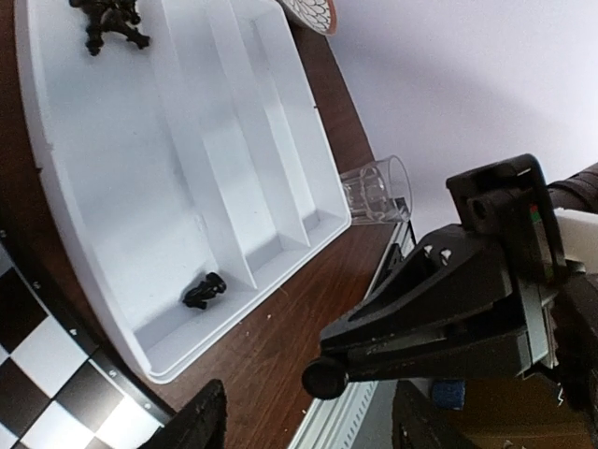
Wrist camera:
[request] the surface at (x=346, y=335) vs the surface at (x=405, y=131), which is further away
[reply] The surface at (x=405, y=131)
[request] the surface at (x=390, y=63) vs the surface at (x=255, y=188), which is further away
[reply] The surface at (x=390, y=63)
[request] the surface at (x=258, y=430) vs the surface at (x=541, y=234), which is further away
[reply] The surface at (x=258, y=430)
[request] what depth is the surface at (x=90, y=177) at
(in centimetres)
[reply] Around 16.0 cm
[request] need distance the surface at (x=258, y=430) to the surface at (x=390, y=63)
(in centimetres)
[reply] Around 58.2 cm
